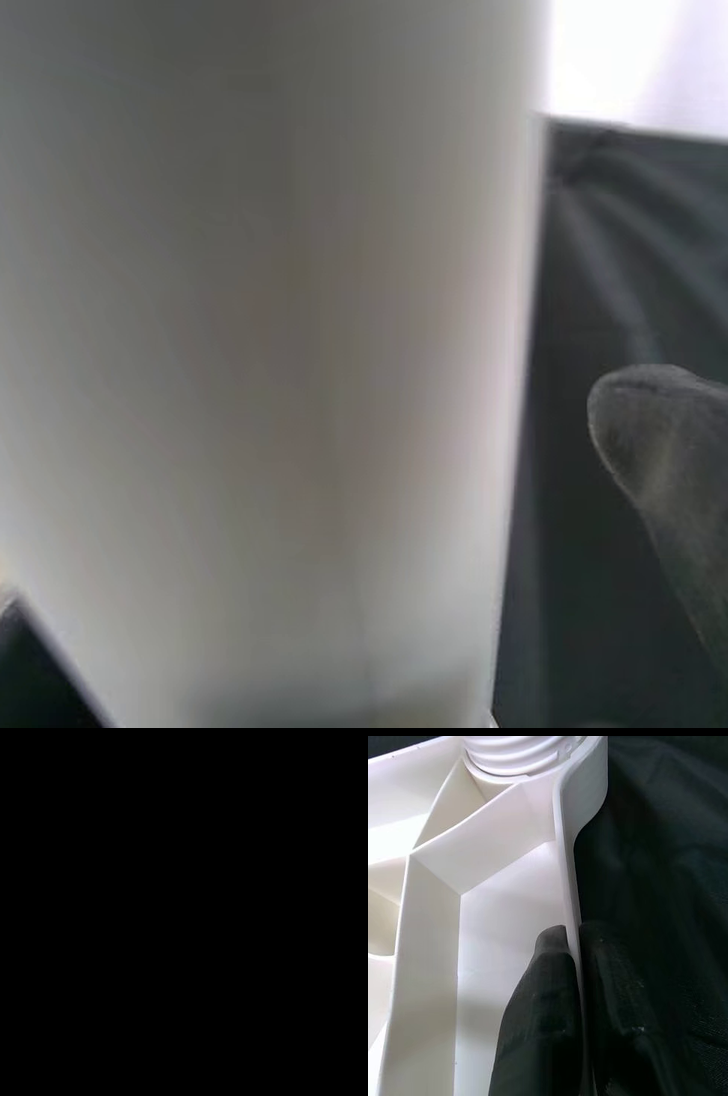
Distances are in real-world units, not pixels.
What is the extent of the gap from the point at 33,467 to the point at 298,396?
0.090ft

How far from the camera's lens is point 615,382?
123mm

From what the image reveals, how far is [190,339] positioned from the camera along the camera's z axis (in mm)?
57

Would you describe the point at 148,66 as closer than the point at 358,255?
Yes

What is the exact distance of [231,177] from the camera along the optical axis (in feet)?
0.192

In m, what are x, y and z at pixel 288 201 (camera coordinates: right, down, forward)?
(-0.008, -0.017, 0.063)

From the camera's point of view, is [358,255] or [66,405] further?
[358,255]

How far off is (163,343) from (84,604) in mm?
29

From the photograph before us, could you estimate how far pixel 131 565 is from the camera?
6.1 centimetres

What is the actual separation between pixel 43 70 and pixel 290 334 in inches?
1.30

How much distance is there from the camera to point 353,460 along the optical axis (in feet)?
0.231

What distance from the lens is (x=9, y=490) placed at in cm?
6.4

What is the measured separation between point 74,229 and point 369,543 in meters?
0.044

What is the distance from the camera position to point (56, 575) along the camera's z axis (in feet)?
0.210

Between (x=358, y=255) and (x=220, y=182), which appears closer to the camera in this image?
(x=220, y=182)

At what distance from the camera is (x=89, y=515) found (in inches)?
2.39

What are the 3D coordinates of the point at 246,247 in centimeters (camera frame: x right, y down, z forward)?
(-1.1, -1.1, 5.9)

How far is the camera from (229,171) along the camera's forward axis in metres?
0.058

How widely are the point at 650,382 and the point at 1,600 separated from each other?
4.38 inches

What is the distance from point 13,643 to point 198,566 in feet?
0.057

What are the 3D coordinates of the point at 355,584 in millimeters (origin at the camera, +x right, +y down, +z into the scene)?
(-1, 24, 67)
